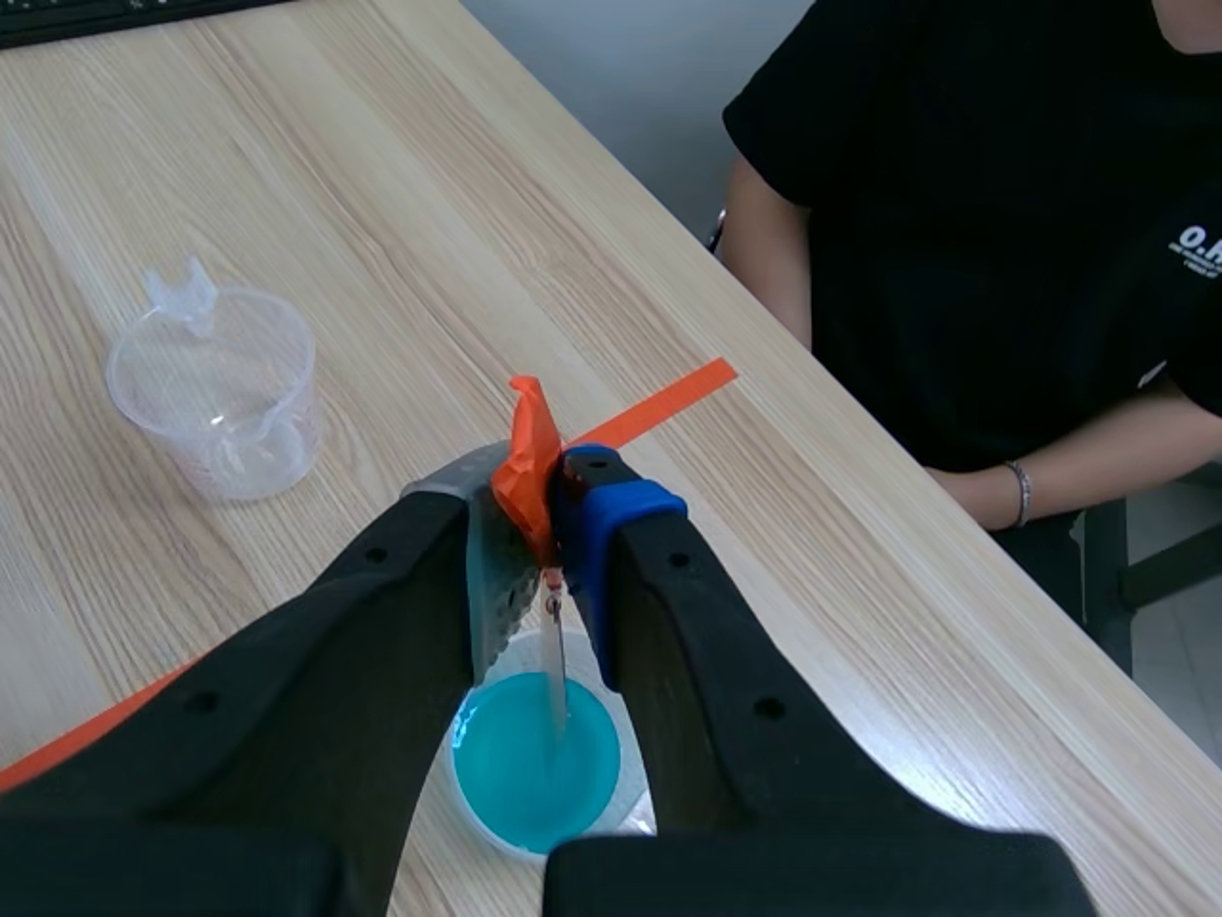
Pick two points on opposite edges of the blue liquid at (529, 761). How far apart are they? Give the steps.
Real size ~ 7.8 cm
Opposite edges: (466, 799), (609, 714)
Apparent size = sqrt((609 - 466)**2 + (799 - 714)**2) = 166 px
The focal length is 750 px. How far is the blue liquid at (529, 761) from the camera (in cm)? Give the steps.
Depth = focal length * real size / apparent size = 750 * 7.8 / 166 = 35.2 cm
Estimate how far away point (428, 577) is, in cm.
9.2
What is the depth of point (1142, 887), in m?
0.414
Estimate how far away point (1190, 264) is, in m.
0.544
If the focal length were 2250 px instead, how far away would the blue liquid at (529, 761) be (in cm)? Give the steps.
Depth = focal length * real size / apparent size = 2250 * 7.8 / 166 = 105.7 cm
